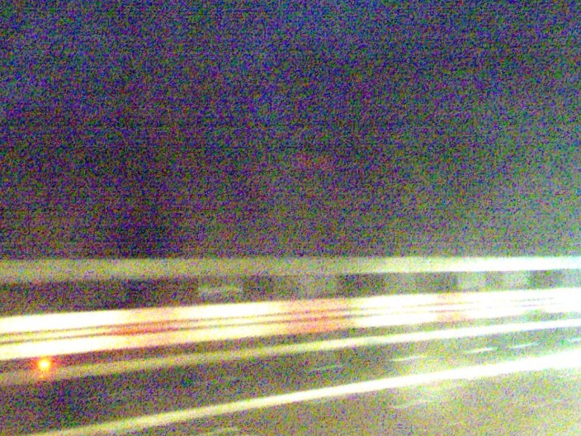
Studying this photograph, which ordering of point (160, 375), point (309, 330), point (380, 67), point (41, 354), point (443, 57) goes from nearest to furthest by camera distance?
point (41, 354) → point (309, 330) → point (443, 57) → point (380, 67) → point (160, 375)

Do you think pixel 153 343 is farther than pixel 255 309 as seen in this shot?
No

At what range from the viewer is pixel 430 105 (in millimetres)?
26612

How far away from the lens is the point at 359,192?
30.7 meters

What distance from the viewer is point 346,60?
29436mm

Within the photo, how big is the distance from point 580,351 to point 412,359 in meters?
2.51

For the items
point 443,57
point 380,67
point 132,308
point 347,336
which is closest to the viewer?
point 132,308

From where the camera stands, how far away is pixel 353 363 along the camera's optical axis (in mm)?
8742

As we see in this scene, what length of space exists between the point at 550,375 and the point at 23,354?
5.68 meters

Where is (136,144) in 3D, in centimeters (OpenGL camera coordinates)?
(-593, 270, -3089)

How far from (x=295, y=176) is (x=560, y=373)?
19.9m

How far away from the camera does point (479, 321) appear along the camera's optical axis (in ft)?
34.3

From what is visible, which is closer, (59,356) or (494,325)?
(59,356)

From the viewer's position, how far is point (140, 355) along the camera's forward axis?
22.0 feet

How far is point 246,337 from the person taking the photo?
24.4 feet

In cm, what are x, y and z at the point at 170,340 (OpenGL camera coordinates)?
(-102, -100, -686)

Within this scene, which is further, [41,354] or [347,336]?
[347,336]

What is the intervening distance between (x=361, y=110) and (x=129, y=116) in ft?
31.4

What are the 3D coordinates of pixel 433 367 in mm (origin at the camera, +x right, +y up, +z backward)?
(1506, -1540, -8980)

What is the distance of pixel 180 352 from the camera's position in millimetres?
6852

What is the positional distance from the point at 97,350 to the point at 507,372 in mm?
4760

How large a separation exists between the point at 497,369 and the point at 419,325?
2.01 m

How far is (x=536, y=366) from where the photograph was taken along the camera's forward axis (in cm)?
959
